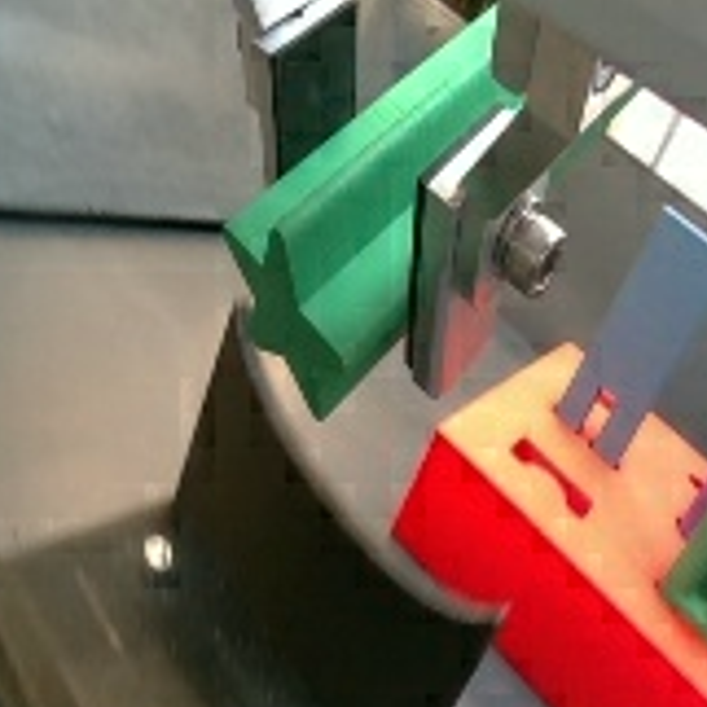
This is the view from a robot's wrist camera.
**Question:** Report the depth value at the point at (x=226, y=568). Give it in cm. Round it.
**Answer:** That's 25 centimeters.

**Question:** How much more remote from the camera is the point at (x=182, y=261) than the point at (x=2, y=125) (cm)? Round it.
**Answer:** That's about 6 centimeters.

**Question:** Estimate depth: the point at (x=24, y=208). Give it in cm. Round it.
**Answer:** Close to 36 centimeters.

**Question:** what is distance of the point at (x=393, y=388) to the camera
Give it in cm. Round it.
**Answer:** Looks like 43 centimeters.

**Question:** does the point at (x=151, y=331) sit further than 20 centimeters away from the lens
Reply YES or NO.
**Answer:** YES.

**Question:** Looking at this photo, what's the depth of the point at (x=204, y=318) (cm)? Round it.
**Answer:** About 38 centimeters from the camera.

